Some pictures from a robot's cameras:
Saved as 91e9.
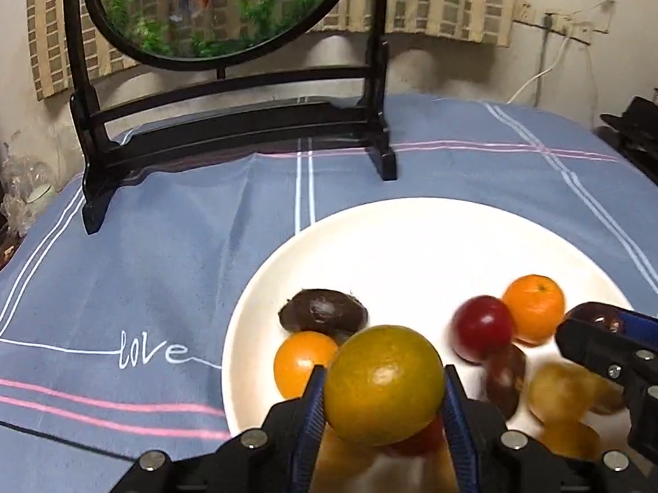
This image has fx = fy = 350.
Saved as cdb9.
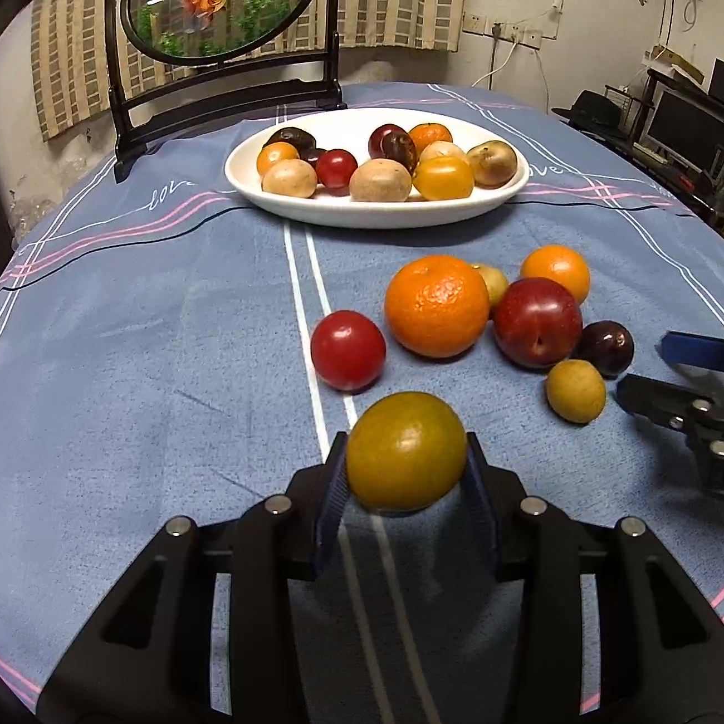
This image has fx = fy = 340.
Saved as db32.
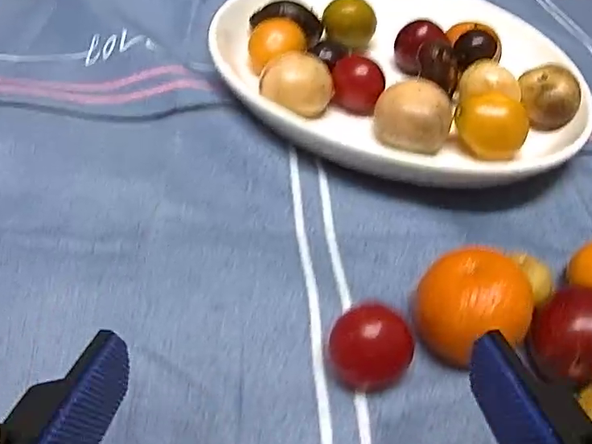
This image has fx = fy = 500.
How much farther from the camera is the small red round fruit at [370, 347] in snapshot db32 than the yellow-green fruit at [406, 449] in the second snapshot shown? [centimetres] 6.3
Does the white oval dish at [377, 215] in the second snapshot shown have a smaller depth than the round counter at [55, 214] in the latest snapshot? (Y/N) Y
